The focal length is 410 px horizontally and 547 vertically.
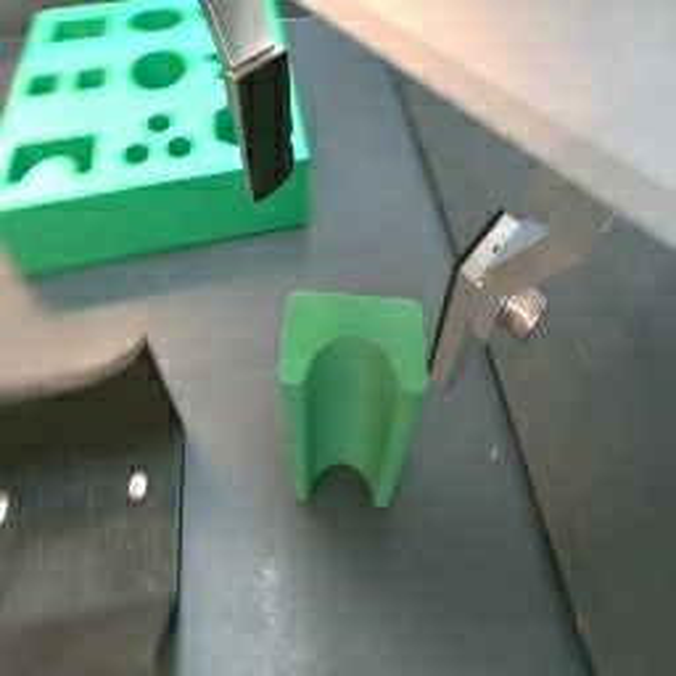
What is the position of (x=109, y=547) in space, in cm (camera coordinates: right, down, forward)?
(-12.0, 8.6, 22.3)

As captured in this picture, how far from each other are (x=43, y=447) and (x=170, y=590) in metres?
0.100

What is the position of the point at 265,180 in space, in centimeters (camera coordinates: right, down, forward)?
(-2.5, -4.6, 16.0)

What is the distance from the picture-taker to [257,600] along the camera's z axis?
8.64 inches

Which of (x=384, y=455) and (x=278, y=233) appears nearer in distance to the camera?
(x=384, y=455)

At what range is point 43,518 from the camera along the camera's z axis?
229 mm

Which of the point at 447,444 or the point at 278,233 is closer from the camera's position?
the point at 447,444

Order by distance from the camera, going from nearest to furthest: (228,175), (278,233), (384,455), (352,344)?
(352,344) → (384,455) → (228,175) → (278,233)

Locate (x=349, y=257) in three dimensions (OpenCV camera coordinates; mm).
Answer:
(16, -49, 332)

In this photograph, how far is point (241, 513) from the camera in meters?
0.240

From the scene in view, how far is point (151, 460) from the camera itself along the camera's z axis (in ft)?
0.804

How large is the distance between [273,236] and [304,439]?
0.590 ft

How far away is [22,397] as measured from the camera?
207 millimetres

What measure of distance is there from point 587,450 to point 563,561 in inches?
1.85

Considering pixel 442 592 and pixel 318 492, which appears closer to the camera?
pixel 442 592

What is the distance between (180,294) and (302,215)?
107mm

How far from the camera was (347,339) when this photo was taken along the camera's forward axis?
0.175 m

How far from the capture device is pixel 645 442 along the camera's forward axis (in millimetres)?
206

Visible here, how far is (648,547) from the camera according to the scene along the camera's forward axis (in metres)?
0.196

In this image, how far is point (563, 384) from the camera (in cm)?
24.2

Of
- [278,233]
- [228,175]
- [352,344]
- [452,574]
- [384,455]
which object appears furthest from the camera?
[278,233]

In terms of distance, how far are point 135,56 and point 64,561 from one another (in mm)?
320

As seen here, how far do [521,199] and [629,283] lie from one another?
89 millimetres
